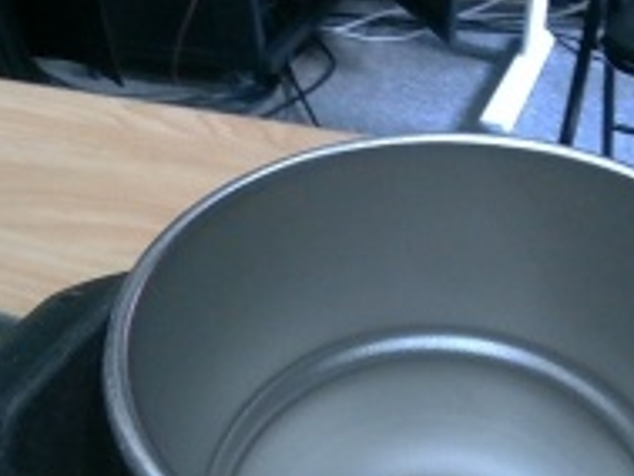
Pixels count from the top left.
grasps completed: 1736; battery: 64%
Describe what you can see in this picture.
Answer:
A round, empty, grey metallic container fills much of the view, with a dark object beside it at the lower left. Behind it is a light wood-look surface. In the background there are loose cables on a bluish-grey floor, along with dark equipment and a white leg or support.
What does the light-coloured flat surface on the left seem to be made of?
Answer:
It seems to be wood or a wood-look laminate.
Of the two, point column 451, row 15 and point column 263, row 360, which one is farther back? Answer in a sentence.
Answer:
Point column 451, row 15 is further away.
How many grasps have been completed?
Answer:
1736 grasps have been completed.
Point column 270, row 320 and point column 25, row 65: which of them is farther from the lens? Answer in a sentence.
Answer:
My answer is point column 25, row 65.
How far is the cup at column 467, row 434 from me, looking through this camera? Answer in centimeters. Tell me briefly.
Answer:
Approximately 12.7 cm.
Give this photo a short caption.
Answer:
Empty metallic container by a tabletop
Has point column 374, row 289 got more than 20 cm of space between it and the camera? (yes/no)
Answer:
no
